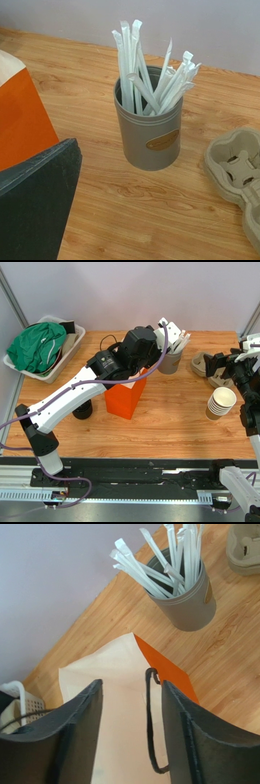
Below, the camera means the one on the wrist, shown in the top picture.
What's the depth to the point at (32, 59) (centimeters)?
77.2 centimeters
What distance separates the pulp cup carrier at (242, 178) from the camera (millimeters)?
496 millimeters
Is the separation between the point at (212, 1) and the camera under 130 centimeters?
yes
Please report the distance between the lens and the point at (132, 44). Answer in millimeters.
464 millimeters
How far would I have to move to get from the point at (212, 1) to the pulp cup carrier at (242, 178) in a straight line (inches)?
13.2 inches
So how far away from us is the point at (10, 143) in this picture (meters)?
0.375 meters
